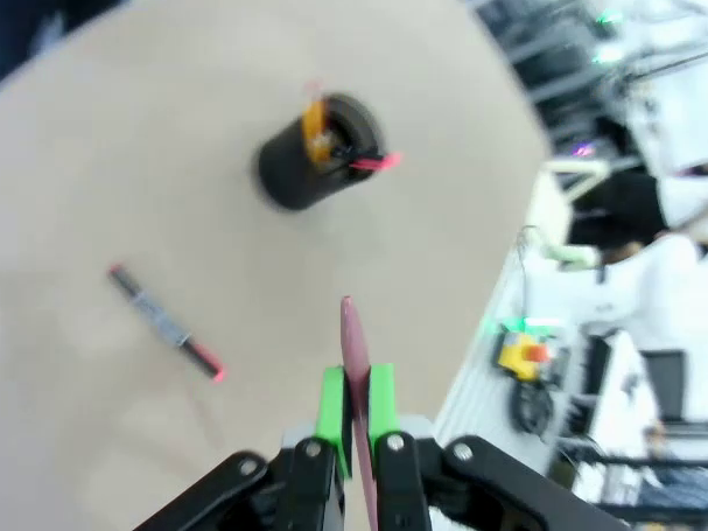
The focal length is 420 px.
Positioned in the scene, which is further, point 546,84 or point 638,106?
point 546,84

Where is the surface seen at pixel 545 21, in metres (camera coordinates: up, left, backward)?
(1.654, -1.284, -2.322)

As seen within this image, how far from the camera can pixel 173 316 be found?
0.34 meters

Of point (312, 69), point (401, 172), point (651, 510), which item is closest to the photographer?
point (312, 69)

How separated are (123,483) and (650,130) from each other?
2786 millimetres

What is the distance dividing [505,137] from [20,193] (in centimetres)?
72.4

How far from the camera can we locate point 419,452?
0.10 metres

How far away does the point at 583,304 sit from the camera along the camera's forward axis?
77.7cm

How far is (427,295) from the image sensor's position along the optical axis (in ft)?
1.74

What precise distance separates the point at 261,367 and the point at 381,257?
19.2 cm

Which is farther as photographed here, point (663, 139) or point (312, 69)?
point (663, 139)

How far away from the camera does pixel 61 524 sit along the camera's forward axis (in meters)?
0.24

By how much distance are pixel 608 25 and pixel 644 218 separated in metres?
1.37

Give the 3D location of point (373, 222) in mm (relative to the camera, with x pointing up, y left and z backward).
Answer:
(50, -23, -489)

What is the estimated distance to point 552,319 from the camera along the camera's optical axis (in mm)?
833

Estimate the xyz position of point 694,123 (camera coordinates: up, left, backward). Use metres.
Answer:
(0.830, -1.938, -1.751)

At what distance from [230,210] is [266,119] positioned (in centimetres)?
10.9

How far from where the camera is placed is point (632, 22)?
6.288ft

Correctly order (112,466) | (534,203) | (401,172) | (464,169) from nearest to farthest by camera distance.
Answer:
(112,466), (401,172), (464,169), (534,203)

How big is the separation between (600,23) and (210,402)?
2.84 metres

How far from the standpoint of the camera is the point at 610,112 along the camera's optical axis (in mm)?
1932

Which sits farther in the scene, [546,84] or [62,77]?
[546,84]

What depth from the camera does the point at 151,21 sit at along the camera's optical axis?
34.1cm
